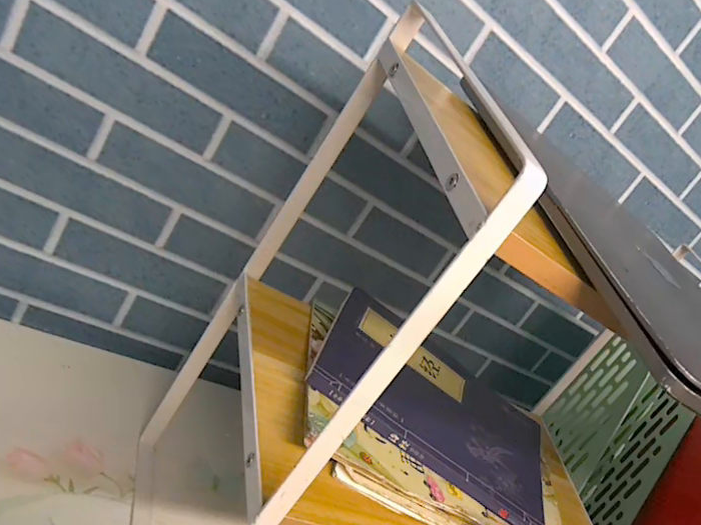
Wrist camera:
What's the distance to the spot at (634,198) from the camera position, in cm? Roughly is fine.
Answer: 67 cm
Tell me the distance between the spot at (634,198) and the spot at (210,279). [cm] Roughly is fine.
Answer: 41 cm
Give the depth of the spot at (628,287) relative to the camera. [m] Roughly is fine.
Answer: 0.26 m
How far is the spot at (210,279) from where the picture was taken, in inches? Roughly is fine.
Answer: 25 in
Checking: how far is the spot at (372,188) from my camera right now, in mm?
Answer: 618 mm
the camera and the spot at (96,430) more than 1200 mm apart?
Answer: no
